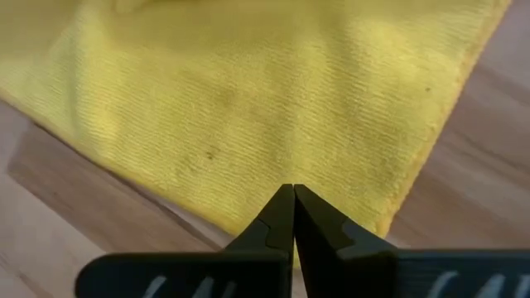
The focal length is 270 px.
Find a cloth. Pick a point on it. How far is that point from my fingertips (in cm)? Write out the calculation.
Where the fingertips would meet: pixel (294, 195), depth ≈ 10.9 cm
Cloth: pixel (225, 98), depth ≈ 13.1 cm
Forward = object depth - fingertip depth = 13.1 - 10.9 = 2.2 cm
Right of the fingertips ≈ -3.1 cm
Down from the fingertips ≈ -4.4 cm
Distance = √(forward² + right² + down²) = √(2.2² + (-3.1)² + (-4.4)²) = 5.8 cm
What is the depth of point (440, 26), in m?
0.115
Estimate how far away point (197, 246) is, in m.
0.138
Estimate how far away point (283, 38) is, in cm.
12.6
